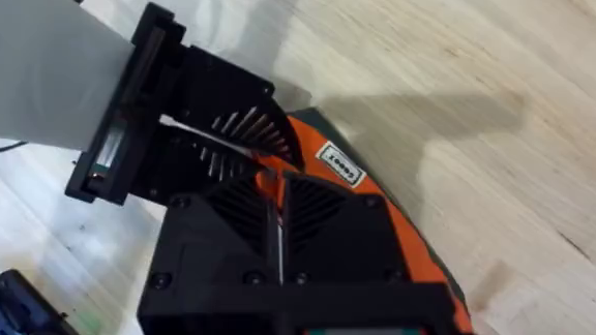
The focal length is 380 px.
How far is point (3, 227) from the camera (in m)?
0.399
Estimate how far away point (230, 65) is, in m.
0.200
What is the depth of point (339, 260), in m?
0.120
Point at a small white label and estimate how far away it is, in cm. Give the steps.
Location: (336, 160)
Endpoints: (322, 148), (360, 182)
Size in pixels = √((360 − 322)² + (182 − 148)²) = 51 px
Actual size ≈ 3.6 cm
Depth = focal length × actual size ÷ size in pixels = 380 × 3.6 ÷ 51 = 26.8 cm
